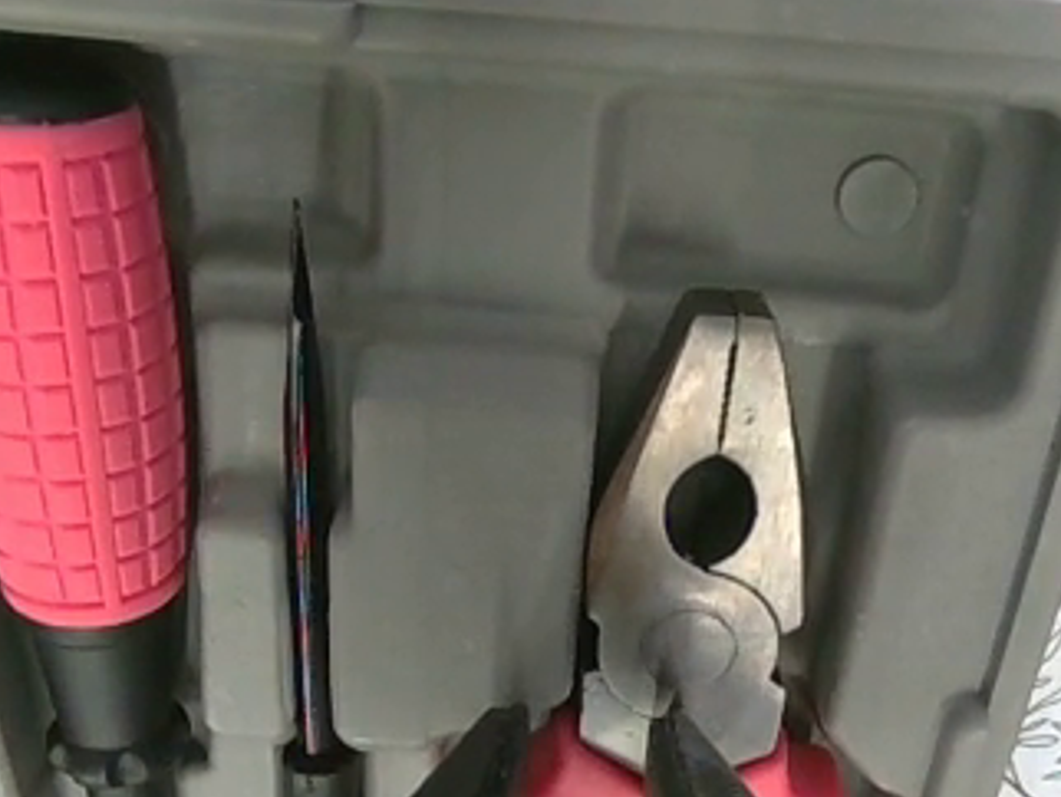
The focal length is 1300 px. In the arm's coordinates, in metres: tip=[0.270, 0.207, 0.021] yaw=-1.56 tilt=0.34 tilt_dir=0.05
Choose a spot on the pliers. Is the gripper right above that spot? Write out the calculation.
Pliers: pixel (693, 535)
Going straight down, the gripper lands at: (585, 735)
Offset right in the picture ≈ 0.012 m
Offset up in the picture ≈ 0.026 m
Picture right, in the arm's axes = (cos(yaw), sin(yaw)) = (cos(-1.56), sin(-1.56)) = (0.011, -1.000)
Picture up, in the arm's axes = (-sin(yaw), cos(yaw)) = (1.000, 0.011)
Move = offset right · picture right + offset up · picture up = 0.012 · (0.011, -1.000) + 0.026 · (1.000, 0.011) = (0.026, -0.012) m
Target = tip + move = (0.270, 0.207) + (0.026, -0.012) = (0.296, 0.195) m
Distance to move = √(0.026² + (-0.012)²) = 0.029 m
Lined up (within 0.02 m)? 0.029 ≥ 0.02, so no
